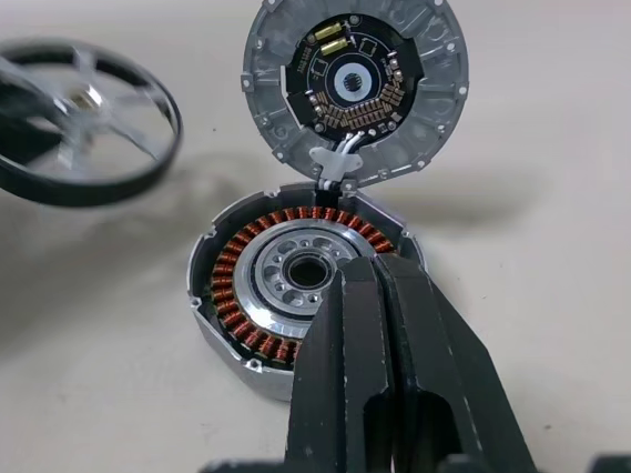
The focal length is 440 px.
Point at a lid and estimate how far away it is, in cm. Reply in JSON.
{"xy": [356, 70], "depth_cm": 17.7}
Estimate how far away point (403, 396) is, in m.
0.064
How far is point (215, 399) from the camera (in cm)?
16.2
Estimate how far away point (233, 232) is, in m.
0.189
